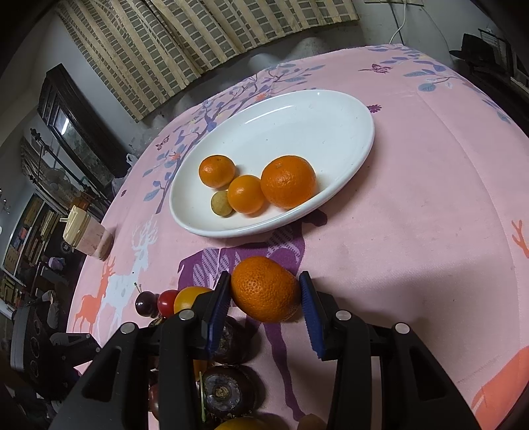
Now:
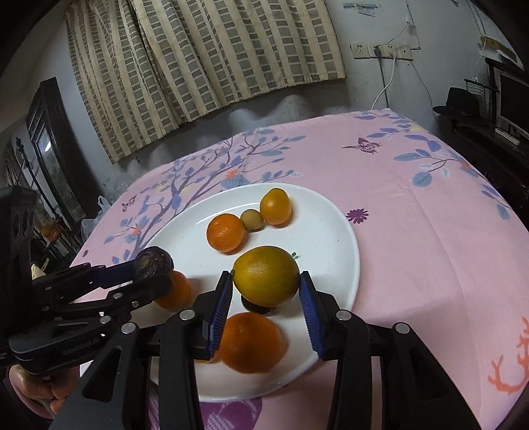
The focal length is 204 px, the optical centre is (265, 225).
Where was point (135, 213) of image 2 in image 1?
[171, 145]
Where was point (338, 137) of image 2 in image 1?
[354, 64]
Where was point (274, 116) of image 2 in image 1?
[294, 57]
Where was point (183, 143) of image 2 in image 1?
[206, 91]
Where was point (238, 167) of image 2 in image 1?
[266, 92]
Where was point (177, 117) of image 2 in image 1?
[198, 68]
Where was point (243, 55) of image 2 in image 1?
[254, 5]
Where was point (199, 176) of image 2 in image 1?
[230, 105]
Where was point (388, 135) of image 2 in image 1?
[399, 61]
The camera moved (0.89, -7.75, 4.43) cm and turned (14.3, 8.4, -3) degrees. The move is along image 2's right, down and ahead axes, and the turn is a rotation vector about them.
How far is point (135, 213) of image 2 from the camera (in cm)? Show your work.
Match in image 1: (171, 145)
Lens distortion: too large to triangulate
Estimated depth ≈ 42.7 cm
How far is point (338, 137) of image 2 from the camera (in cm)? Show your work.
Match in image 1: (354, 64)
Lens distortion: too large to triangulate
Estimated depth ≈ 38.4 cm
